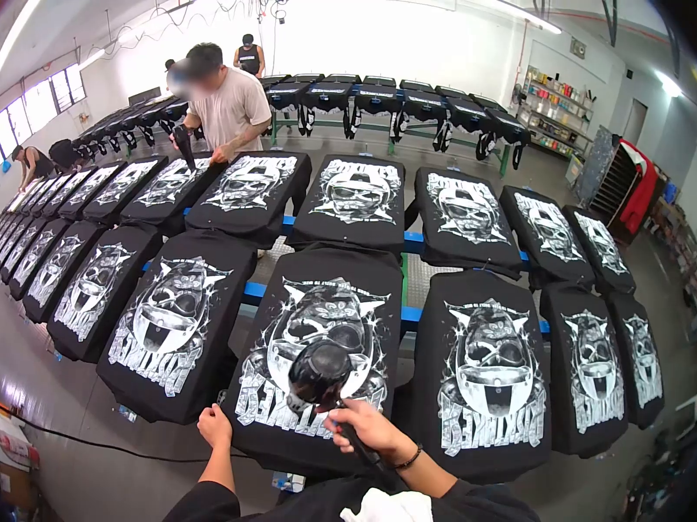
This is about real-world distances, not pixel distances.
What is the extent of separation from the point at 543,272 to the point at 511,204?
0.50m

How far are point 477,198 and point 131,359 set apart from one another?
1534mm

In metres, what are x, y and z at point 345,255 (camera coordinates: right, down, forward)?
(-0.008, -0.017, 0.882)

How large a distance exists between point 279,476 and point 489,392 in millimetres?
572

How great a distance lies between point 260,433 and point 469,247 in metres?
0.92

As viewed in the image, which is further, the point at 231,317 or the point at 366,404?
the point at 231,317

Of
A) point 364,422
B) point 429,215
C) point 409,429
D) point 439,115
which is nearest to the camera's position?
point 364,422

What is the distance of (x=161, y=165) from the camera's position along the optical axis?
1.36 meters

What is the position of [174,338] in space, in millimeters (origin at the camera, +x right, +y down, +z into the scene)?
(-513, 233, 648)

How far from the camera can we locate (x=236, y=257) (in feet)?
2.87

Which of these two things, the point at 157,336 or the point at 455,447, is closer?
the point at 455,447

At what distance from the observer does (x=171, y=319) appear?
687 millimetres

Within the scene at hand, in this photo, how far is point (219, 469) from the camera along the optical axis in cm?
36.2

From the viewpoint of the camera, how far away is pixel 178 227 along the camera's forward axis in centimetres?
98.8

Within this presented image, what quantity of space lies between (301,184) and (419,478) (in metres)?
1.31

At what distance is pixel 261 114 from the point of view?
1221mm

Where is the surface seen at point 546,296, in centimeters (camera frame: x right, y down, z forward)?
(78.7, 14.0, 84.1)

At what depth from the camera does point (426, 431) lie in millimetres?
549

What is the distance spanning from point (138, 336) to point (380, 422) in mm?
770

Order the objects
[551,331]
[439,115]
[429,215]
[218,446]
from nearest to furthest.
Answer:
1. [218,446]
2. [551,331]
3. [429,215]
4. [439,115]

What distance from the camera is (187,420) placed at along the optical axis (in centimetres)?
51.4

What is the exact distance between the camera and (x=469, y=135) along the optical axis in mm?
2526

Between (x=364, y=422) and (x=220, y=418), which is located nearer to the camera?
(x=364, y=422)
